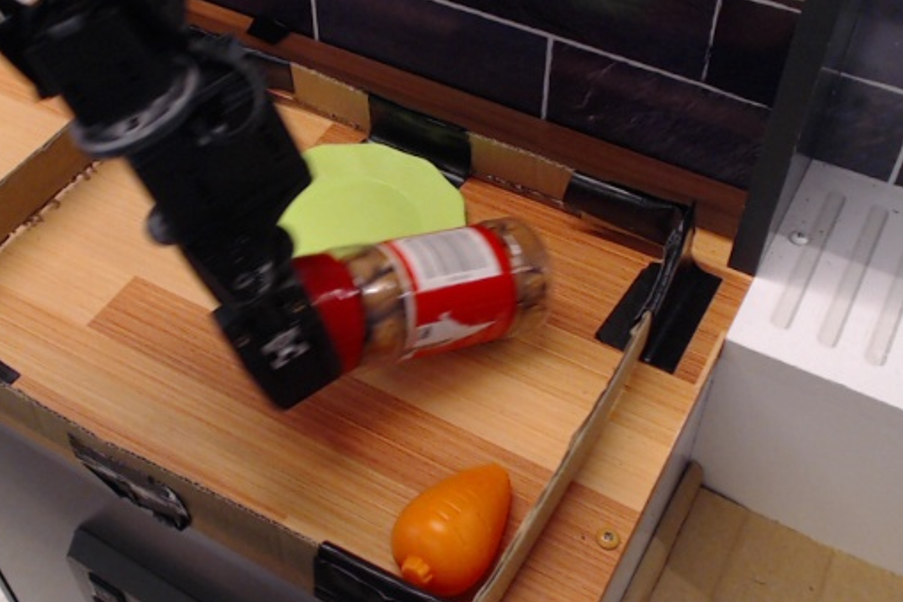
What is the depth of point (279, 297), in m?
0.318
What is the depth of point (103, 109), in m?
0.299
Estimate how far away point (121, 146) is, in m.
0.297
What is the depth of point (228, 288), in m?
0.305
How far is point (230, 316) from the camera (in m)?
0.319
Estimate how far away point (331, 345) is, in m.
0.338
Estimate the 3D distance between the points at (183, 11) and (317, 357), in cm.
11.6
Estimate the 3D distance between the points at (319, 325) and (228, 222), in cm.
4.2
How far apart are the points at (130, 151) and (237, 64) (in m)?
0.039
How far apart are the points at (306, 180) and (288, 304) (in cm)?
4.0
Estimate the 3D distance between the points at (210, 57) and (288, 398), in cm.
11.0
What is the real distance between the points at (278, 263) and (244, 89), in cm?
9.9
